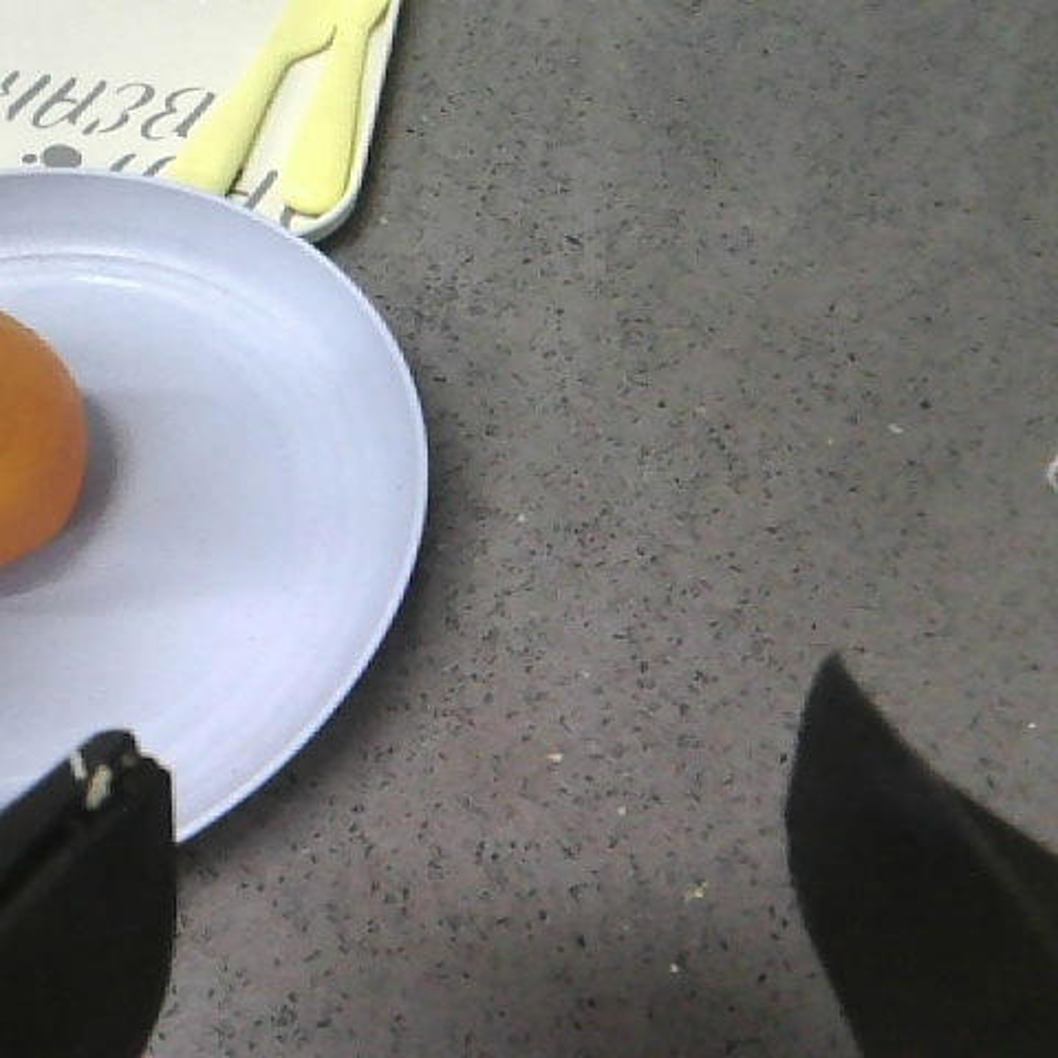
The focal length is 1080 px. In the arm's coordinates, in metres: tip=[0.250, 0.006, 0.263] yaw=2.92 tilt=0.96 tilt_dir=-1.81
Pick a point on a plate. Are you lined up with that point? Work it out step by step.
Plate: pixel (210, 605)
Spot straight below the gripper: (467, 1037)
Offset right in the image ~ -0.067 m
Offset up in the image ~ 0.104 m
Image right, in the arm's axes = (cos(yaw), sin(yaw)) = (cos(2.92), sin(2.92)) = (-0.976, 0.220)
Image up, in the arm's axes = (-sin(yaw), cos(yaw)) = (-0.220, -0.976)
Move = offset right * image right + offset up * image up = -0.067 * (-0.976, 0.220) + 0.104 * (-0.220, -0.976) = (0.043, -0.116) m
New position = tip + move = (0.250, 0.006) + (0.043, -0.116) = (0.293, -0.110) m
Length of the move = sqrt(0.043**2 + (-0.116)**2) = 0.124 m
Lined up (within 0.02 m)? 0.124 >= 0.02, so no
